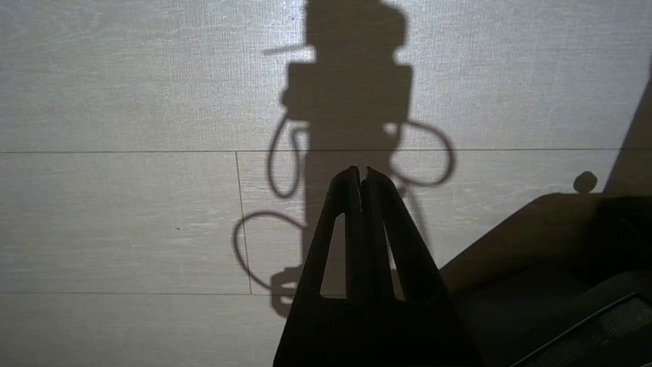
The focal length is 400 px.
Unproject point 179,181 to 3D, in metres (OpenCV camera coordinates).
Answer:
(-0.170, -0.002, 0.460)

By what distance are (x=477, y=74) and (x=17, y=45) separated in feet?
1.551

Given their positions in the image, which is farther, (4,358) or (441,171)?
(4,358)

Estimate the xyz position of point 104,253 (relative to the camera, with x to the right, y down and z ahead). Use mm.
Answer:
(-282, 89, 499)

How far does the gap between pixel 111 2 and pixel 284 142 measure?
0.712ft

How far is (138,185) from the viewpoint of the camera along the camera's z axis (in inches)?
18.23

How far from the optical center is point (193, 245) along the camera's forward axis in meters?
0.491

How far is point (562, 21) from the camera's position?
392mm

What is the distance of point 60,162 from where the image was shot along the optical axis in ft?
1.492

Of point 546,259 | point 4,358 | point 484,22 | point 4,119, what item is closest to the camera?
point 484,22

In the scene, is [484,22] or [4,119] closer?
[484,22]

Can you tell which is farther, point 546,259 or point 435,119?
point 546,259

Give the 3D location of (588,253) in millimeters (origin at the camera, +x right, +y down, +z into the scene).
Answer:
(325, 87, 486)

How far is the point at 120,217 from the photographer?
48.0 cm

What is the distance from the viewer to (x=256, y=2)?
0.390 m

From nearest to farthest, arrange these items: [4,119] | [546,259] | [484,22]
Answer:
[484,22]
[4,119]
[546,259]

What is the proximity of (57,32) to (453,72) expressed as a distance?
1.323ft

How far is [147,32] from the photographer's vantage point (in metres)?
0.401

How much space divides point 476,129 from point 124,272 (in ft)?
1.531

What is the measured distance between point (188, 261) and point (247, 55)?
26.5 cm

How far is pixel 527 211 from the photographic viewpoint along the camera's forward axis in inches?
18.39

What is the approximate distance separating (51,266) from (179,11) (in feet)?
1.211

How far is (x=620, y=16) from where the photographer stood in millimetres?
389
